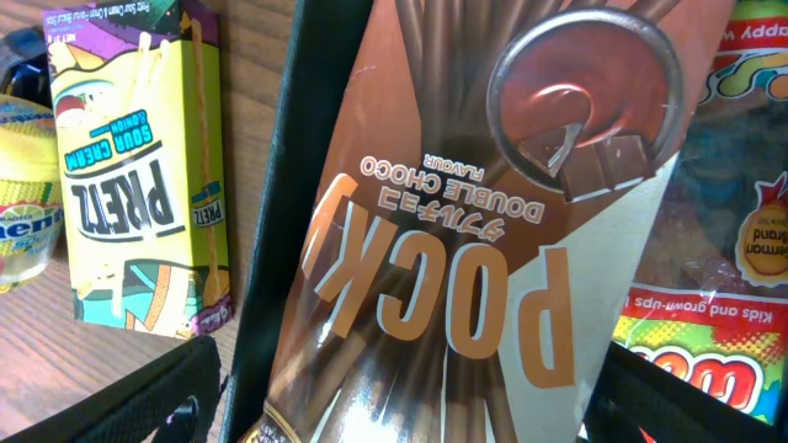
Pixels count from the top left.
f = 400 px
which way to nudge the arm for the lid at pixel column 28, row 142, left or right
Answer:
Left.
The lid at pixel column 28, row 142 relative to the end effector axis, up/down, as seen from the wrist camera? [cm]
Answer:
Up by 2.8 cm.
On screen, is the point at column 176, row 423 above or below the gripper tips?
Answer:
Below.
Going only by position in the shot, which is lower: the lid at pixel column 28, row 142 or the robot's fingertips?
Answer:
The robot's fingertips.
